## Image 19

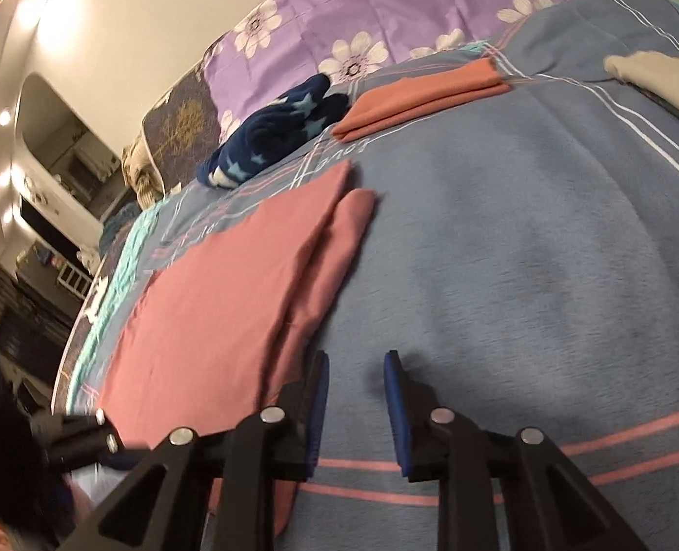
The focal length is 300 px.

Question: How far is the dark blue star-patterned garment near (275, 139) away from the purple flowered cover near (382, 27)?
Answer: roughly 636 millimeters

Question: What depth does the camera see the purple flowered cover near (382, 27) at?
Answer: roughly 659 millimeters

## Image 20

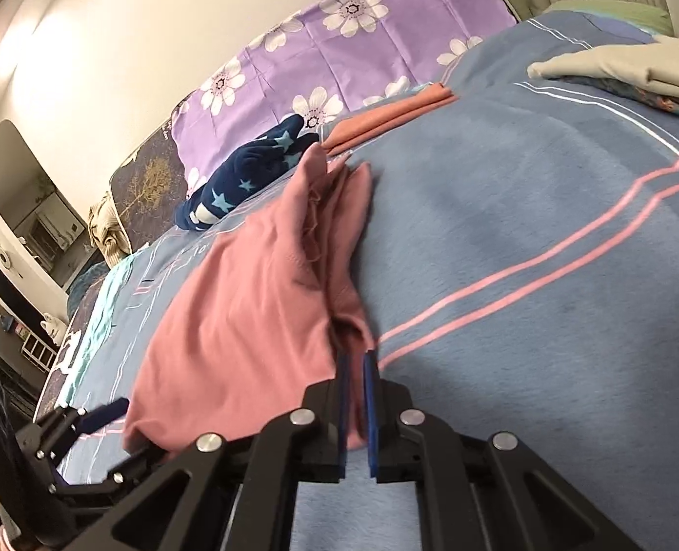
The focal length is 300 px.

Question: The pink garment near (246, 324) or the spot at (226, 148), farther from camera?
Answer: the spot at (226, 148)

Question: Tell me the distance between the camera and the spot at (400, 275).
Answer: roughly 162 millimeters

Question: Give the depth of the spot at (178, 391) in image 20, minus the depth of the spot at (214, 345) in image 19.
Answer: -55 millimeters

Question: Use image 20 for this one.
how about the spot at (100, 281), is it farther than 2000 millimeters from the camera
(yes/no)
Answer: no

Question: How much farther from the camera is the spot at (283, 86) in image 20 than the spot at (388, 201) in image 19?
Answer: 710 millimeters

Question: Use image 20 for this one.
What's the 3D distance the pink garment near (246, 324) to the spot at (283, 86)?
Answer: roughly 1037 millimeters

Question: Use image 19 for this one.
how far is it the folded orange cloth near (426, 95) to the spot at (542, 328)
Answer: roughly 244 millimeters

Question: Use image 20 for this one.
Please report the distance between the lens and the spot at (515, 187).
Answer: roughly 145 millimeters

